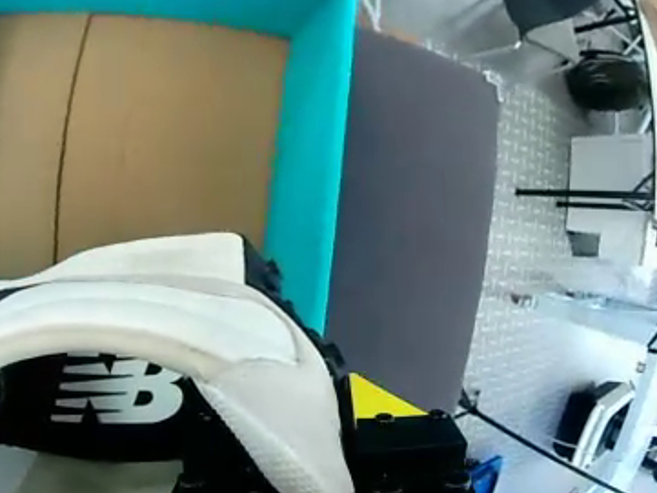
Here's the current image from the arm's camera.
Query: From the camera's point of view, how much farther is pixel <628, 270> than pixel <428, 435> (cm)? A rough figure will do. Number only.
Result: 217
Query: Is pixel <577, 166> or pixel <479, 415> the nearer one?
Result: pixel <479, 415>
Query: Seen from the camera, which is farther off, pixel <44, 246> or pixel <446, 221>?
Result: pixel <446, 221>
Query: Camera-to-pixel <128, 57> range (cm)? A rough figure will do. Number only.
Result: 29
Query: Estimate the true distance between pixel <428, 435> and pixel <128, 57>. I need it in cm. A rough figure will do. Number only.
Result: 37
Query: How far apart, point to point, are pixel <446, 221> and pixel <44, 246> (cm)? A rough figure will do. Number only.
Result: 46
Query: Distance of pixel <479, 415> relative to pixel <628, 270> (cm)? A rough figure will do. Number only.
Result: 192
